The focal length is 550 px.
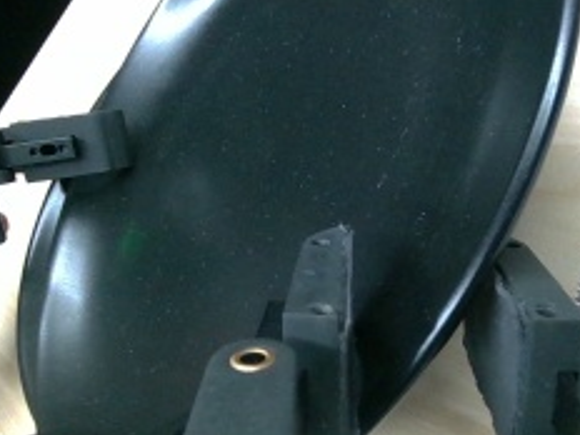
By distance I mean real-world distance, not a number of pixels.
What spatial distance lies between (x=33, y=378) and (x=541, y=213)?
0.18 metres

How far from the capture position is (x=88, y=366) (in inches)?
7.68

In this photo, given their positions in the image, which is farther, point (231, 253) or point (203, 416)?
point (231, 253)

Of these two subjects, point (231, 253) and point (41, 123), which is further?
point (41, 123)

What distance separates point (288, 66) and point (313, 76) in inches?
0.59

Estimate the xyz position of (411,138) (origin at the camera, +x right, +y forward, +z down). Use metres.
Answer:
(0.030, 0.133, -0.020)

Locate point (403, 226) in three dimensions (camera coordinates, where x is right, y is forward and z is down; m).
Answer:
(0.025, 0.116, 0.002)

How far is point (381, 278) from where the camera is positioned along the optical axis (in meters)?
0.11

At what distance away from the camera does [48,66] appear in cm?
47.9

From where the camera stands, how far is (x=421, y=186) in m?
0.12

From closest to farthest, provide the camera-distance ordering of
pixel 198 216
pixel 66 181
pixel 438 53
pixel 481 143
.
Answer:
1. pixel 481 143
2. pixel 438 53
3. pixel 198 216
4. pixel 66 181

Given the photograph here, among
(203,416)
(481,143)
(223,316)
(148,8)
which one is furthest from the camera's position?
(148,8)

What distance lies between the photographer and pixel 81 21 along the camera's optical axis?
1.573 ft

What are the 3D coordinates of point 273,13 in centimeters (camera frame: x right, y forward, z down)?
(-0.5, 21.0, -7.7)

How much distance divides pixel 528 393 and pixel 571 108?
11.4cm

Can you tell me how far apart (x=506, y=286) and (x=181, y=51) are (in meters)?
0.20

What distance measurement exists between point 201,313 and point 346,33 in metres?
0.10

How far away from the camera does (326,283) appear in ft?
0.27

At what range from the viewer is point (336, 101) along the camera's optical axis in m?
0.17

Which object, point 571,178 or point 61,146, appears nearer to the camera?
point 571,178

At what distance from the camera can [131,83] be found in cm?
24.7

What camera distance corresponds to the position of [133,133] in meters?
0.24

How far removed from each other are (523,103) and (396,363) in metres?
0.05
